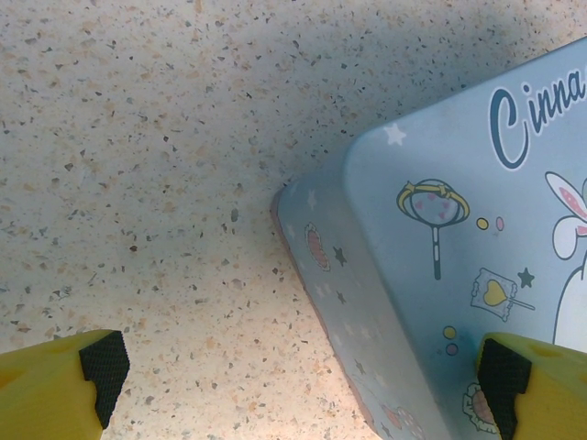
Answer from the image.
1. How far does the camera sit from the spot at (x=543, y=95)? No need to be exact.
11 centimeters
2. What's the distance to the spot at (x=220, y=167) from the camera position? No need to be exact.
15 centimeters
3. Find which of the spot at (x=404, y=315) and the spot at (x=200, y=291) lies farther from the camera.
The spot at (x=200, y=291)
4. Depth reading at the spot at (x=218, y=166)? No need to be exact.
15 centimeters
